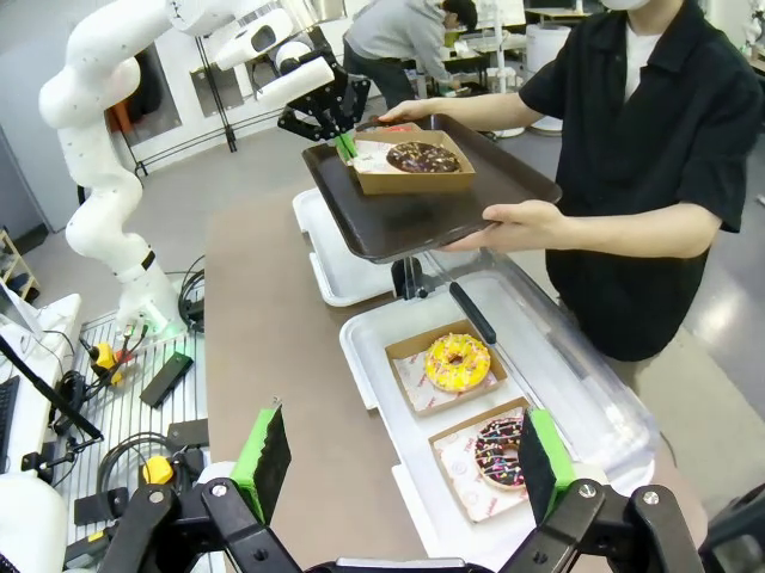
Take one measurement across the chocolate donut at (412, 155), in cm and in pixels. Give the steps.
Real size ≈ 8.9 cm
Edge pixels: (386, 157), (457, 157)
Apparent size = 457 - 386 = 71 px
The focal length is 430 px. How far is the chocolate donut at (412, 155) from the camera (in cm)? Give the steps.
Distance = focal length * real size / apparent size = 430 * 8.9 / 71 = 53.9 cm
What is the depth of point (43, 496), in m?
0.351
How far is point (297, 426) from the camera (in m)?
0.612
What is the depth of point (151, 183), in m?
3.711
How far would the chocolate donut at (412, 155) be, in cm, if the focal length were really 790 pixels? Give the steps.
Distance = focal length * real size / apparent size = 790 * 8.9 / 71 = 99.0 cm
